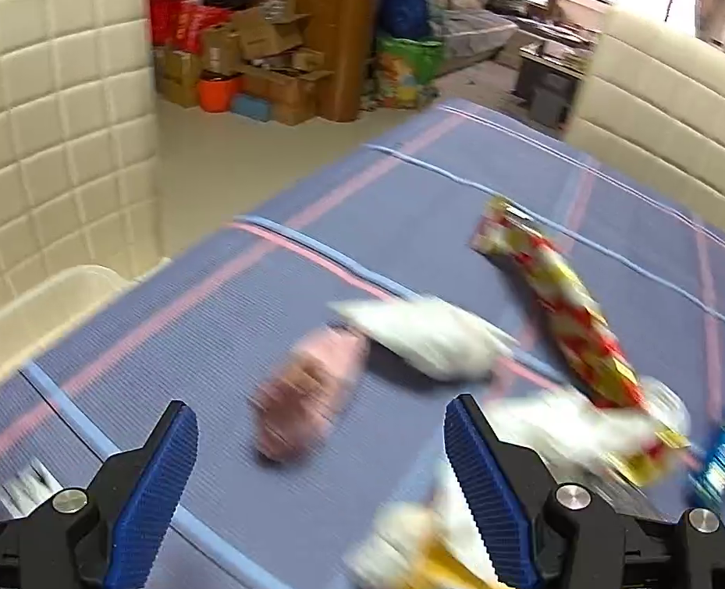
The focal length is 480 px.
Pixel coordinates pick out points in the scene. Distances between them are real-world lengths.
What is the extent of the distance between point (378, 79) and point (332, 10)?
1.875 feet

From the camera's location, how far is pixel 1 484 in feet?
0.48

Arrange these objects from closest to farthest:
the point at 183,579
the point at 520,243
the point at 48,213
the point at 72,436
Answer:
the point at 183,579 → the point at 72,436 → the point at 520,243 → the point at 48,213

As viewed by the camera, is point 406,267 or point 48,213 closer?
point 406,267

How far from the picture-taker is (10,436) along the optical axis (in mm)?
165

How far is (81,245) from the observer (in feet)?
1.83

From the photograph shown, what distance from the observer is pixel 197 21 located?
6.451ft

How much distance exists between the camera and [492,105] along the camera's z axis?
292.6cm

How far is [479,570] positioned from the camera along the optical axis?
0.15 meters

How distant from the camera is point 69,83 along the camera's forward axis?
42.9 cm

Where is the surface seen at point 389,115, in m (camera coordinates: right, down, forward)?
(0.155, -0.964, 2.474)

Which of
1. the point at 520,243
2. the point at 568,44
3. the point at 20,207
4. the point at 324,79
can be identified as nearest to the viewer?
the point at 520,243

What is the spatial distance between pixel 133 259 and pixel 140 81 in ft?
0.88

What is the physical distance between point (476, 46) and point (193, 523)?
13.143 ft

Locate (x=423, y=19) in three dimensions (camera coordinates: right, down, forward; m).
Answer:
(0.373, -1.546, 2.380)

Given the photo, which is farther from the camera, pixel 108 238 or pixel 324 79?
pixel 324 79

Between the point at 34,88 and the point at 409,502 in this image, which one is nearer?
the point at 409,502

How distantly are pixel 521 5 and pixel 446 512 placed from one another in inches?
238.34

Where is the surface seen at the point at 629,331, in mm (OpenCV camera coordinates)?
(183, 26, 292)

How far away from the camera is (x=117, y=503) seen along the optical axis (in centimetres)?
7.2

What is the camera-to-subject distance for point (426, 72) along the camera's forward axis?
247.8 centimetres

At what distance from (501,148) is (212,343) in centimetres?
37.4

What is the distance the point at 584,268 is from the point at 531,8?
19.267 ft
